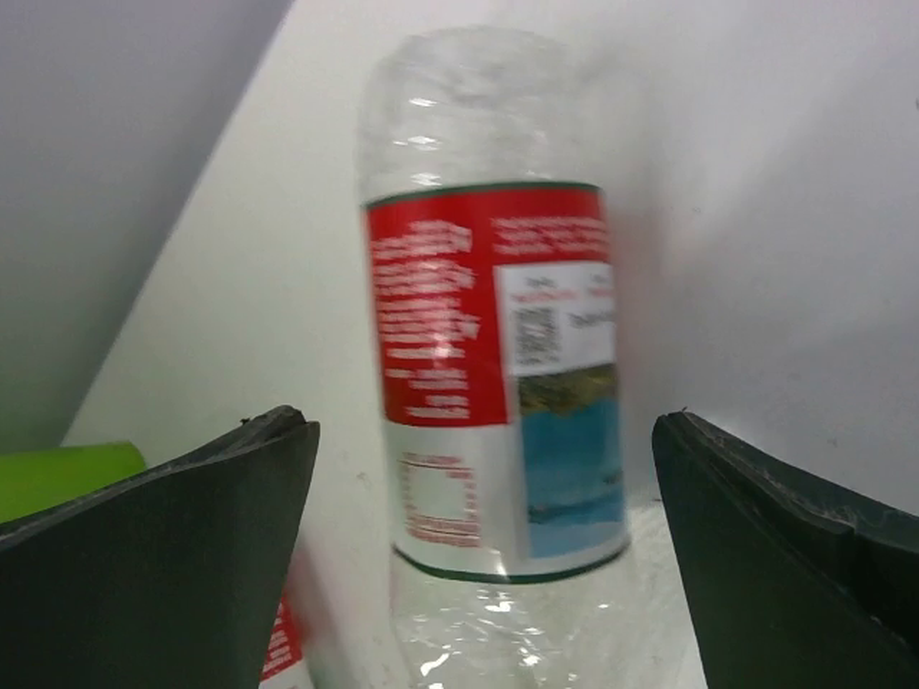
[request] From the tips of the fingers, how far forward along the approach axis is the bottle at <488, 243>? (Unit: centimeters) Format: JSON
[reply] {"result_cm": 1.4}
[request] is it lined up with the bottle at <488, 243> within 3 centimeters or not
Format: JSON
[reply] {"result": false}
